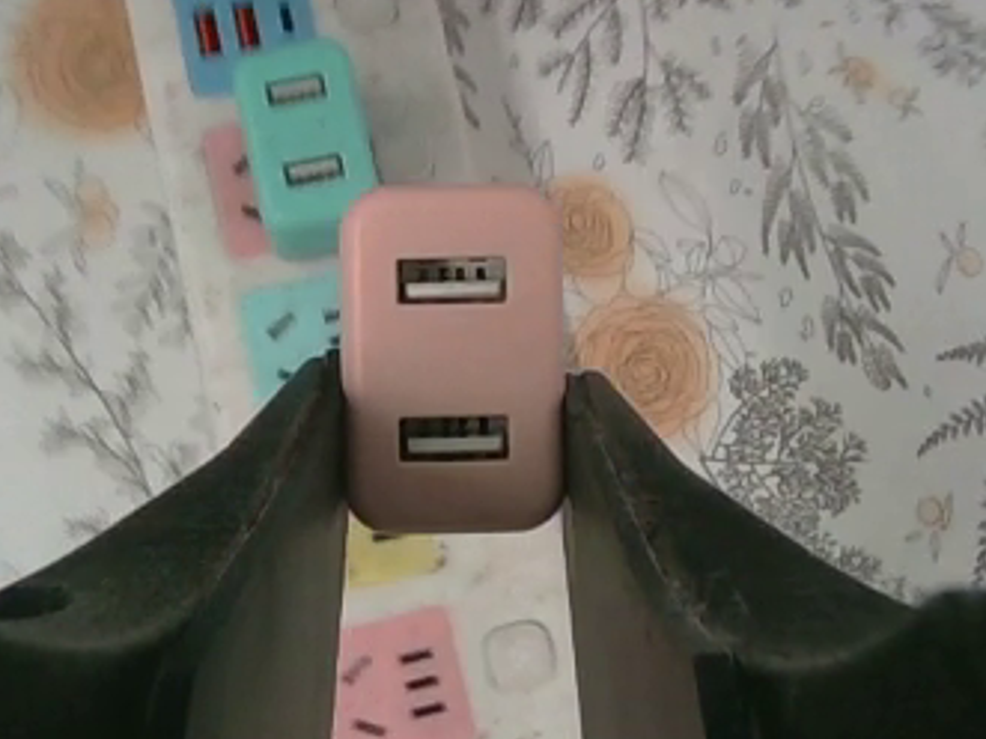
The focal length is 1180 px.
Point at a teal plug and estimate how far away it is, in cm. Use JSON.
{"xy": [299, 99], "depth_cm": 25.1}
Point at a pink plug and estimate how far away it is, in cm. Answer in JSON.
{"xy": [451, 269], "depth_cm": 13.3}
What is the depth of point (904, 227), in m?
0.34
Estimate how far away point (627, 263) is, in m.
0.33
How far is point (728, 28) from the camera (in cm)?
34.8
